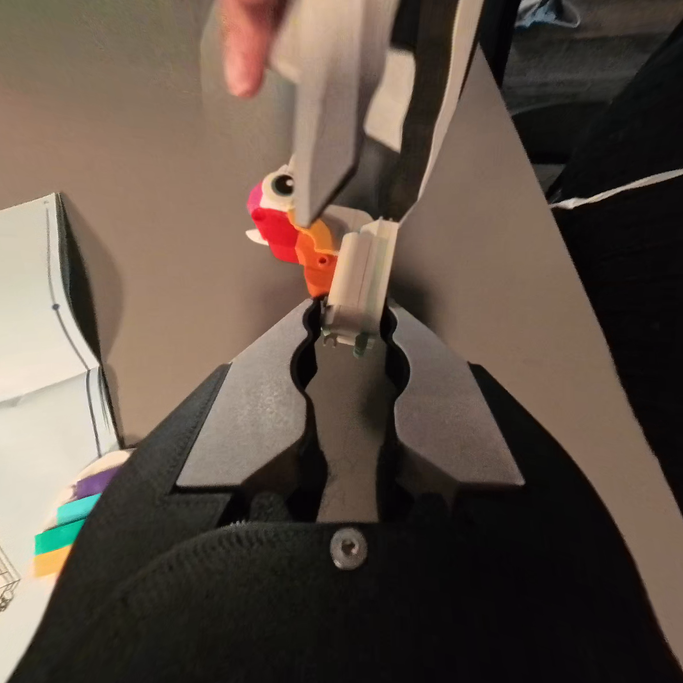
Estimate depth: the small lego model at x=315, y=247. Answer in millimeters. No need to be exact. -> ~132 mm
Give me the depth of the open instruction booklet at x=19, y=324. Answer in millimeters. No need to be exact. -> ~161 mm
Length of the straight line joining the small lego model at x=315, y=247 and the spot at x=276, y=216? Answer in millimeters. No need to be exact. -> ~23 mm
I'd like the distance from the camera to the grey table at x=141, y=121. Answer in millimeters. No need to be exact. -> ~218 mm
